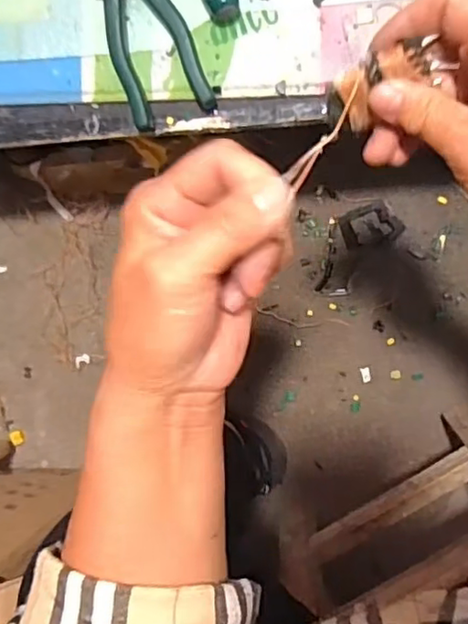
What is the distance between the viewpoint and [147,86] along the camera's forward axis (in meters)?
0.51

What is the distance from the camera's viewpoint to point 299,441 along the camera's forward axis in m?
0.79

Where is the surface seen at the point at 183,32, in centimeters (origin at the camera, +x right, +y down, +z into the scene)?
(-4.2, -23.1, 48.6)

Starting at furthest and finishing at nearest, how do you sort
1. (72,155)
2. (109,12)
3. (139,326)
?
(72,155) > (109,12) > (139,326)

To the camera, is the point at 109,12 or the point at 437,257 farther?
the point at 437,257

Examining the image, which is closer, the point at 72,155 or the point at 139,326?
the point at 139,326

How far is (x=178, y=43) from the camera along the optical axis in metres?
0.49

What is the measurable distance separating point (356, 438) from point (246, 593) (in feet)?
1.62

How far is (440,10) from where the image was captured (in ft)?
0.84

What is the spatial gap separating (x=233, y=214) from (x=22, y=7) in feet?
1.35

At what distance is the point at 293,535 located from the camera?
688 mm

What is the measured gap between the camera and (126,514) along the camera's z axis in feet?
0.91

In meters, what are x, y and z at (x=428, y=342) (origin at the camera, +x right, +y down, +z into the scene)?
(0.243, 0.035, 0.762)

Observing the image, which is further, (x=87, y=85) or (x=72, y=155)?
(x=72, y=155)

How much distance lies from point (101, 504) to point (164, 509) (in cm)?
2.7

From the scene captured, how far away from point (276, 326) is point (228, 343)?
0.51 meters

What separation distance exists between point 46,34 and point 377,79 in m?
0.36

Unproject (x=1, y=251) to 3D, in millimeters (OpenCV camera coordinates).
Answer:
(-319, -86, 851)

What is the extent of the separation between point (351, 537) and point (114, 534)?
0.43 meters

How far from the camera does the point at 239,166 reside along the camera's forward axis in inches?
9.55

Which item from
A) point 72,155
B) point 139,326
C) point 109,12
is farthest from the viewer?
point 72,155

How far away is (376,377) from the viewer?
2.544 ft

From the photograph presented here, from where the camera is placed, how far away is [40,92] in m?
0.53
